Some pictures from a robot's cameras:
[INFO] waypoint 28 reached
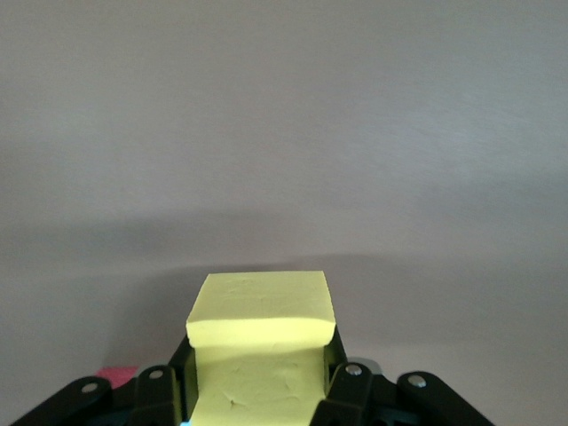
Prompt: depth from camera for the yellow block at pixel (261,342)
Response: The depth is 130 millimetres.

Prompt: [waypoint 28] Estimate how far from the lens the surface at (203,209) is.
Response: 255 millimetres or so.

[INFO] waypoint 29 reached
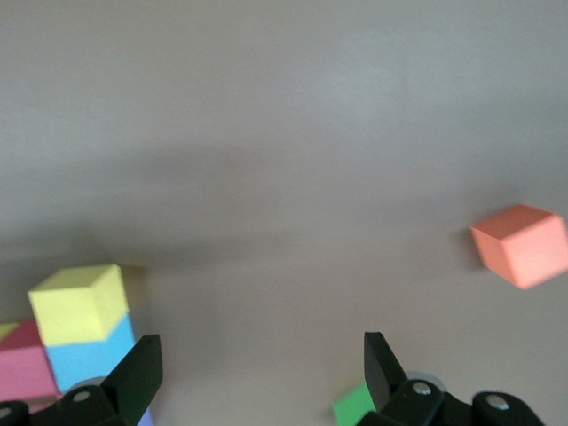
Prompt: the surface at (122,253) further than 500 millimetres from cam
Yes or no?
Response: no

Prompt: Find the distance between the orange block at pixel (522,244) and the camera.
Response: That's 350 millimetres.

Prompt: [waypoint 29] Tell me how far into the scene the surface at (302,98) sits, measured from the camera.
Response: It's roughly 357 millimetres from the lens.

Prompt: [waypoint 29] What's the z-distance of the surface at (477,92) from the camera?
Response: 364 millimetres.

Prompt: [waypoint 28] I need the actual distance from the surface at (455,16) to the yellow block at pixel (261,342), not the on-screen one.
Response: Just about 250 millimetres.

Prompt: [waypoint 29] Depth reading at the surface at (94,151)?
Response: I'd estimate 360 millimetres.

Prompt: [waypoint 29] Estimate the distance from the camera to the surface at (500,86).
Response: Roughly 363 millimetres.

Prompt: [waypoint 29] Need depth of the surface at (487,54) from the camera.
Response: Depth: 355 millimetres.

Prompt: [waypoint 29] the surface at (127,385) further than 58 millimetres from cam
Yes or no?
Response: yes

